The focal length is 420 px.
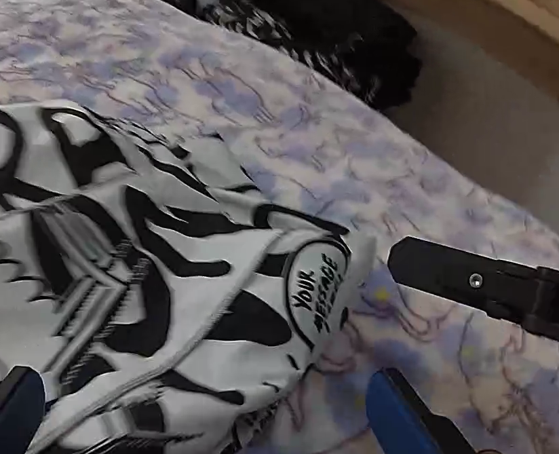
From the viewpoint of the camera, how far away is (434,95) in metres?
1.056

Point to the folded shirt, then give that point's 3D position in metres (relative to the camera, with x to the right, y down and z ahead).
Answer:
(66,286), at (-0.094, 0.026, 0.167)

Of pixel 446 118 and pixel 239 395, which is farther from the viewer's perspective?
pixel 446 118

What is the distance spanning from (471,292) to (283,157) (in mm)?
290

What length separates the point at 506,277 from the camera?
13.2cm

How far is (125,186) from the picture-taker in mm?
223

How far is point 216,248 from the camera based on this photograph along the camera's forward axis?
214mm

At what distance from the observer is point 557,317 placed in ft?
0.364

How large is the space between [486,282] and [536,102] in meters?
1.012

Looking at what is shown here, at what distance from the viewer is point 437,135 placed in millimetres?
1105

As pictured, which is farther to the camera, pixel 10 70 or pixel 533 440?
pixel 10 70

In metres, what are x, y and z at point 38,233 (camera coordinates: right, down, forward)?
(-0.111, 0.002, 0.171)

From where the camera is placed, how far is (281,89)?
50.7cm

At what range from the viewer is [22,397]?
0.274 ft

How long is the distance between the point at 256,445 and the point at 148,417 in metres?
0.090

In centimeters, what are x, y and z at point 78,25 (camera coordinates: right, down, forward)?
(-27.9, -30.4, 51.0)

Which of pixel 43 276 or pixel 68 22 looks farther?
pixel 68 22

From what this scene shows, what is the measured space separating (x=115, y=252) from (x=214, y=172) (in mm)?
156
